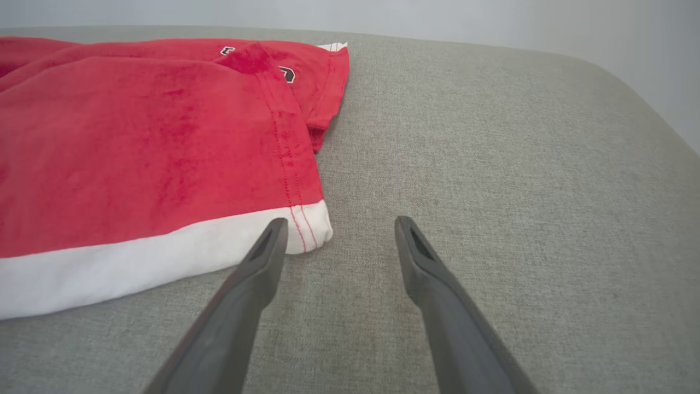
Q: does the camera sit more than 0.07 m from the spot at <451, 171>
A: yes
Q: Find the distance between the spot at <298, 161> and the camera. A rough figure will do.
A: about 0.14 m
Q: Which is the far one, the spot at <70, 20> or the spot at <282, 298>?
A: the spot at <70, 20>
